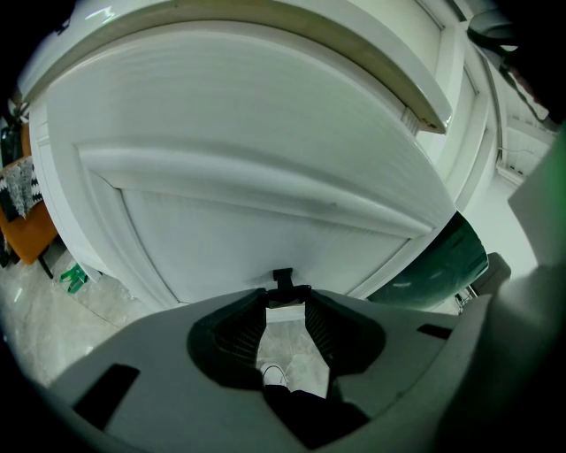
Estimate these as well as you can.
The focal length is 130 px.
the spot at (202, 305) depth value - 6.0 cm
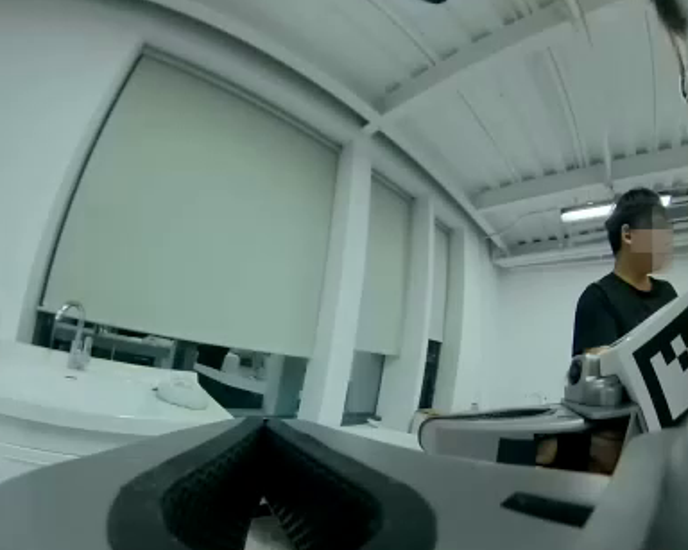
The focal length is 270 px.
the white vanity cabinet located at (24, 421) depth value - 27.4 cm
